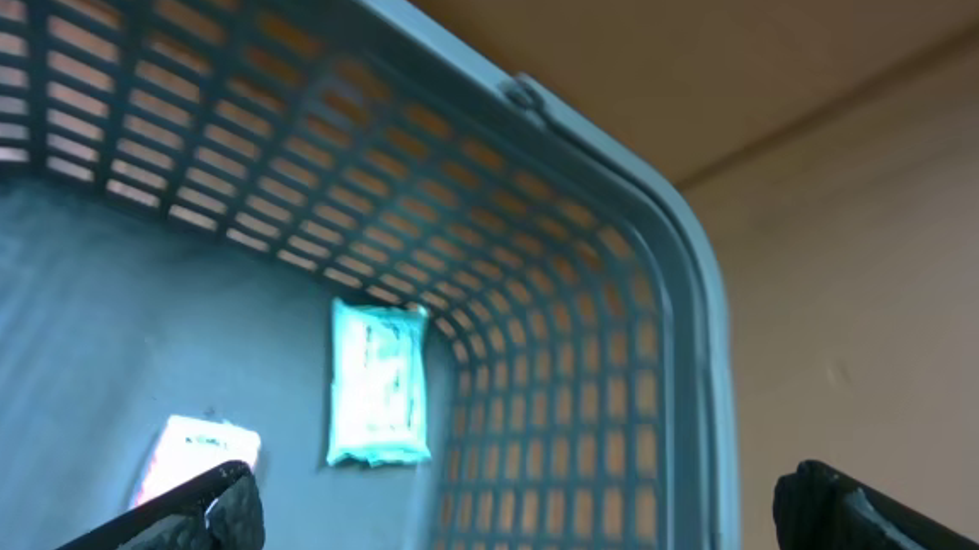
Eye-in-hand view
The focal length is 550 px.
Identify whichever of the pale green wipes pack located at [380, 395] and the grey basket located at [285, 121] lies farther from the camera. The pale green wipes pack, it's more distant.
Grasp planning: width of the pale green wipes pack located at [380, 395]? Probably around 6.9 centimeters.
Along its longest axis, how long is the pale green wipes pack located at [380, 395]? It's about 11.7 centimeters long.
